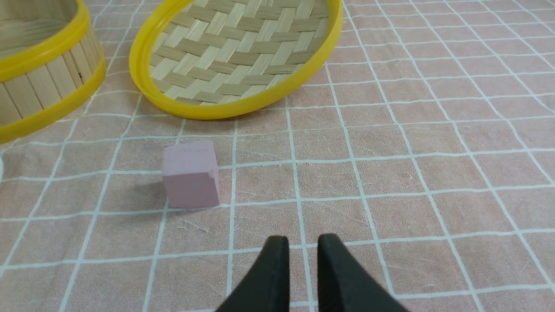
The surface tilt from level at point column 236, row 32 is 22 degrees.
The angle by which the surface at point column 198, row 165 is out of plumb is 89 degrees.
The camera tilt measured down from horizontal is 42 degrees.
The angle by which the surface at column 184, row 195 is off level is 90 degrees.
